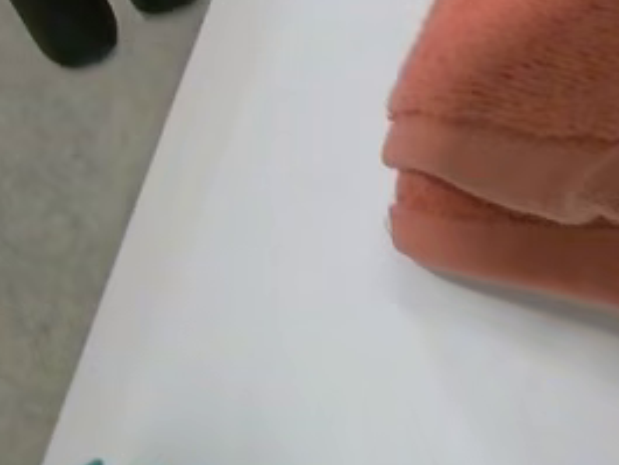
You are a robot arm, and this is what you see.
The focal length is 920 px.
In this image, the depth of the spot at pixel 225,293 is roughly 43.4 centimetres.
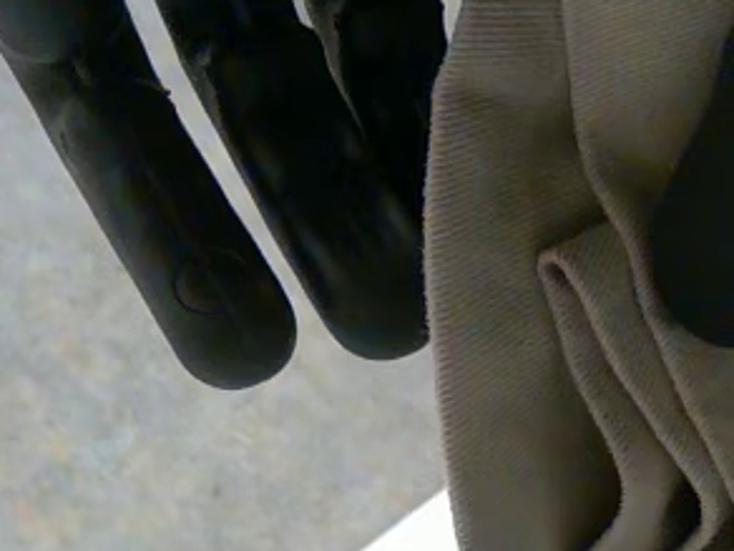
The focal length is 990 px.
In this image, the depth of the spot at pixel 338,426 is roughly 72.1 centimetres.
